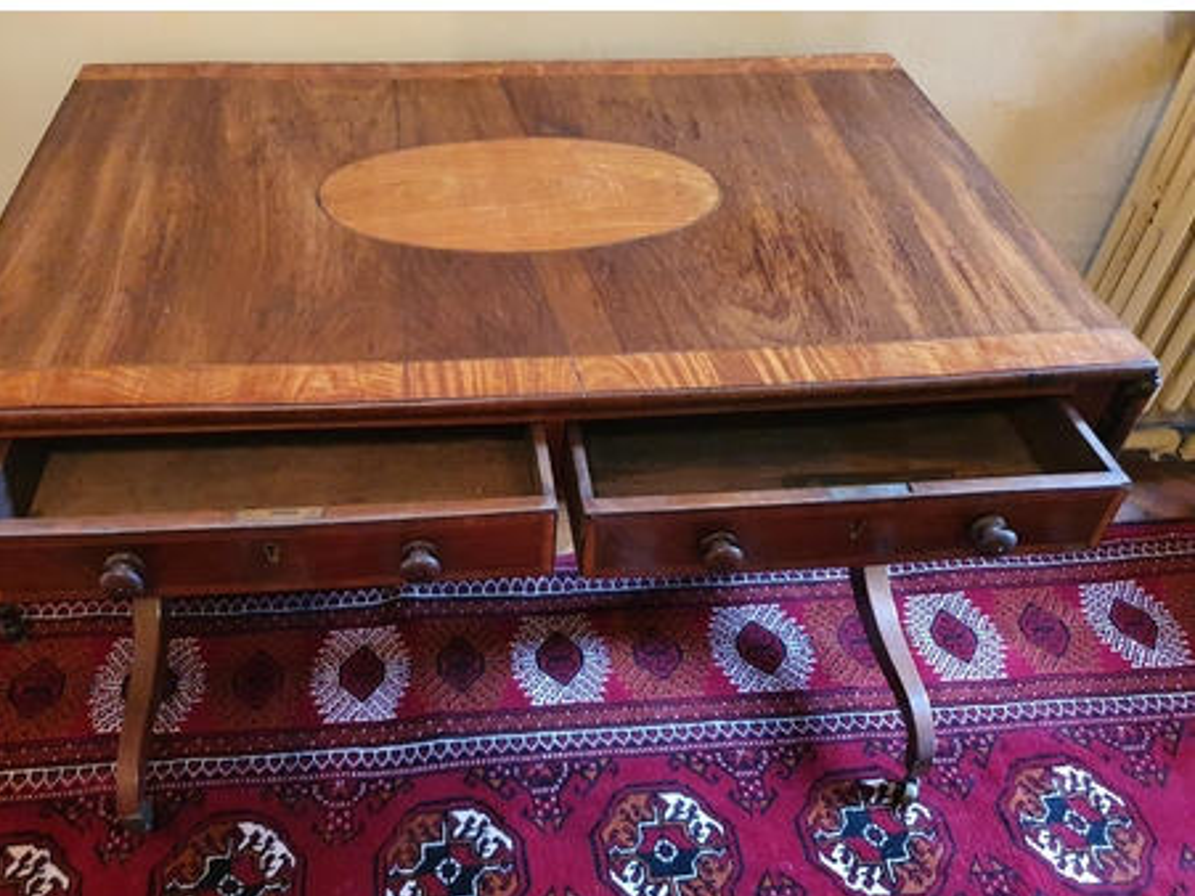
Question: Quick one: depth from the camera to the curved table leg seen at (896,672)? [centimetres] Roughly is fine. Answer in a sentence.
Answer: The distance from the camera to the curved table leg seen at (896,672) is 130 cm.

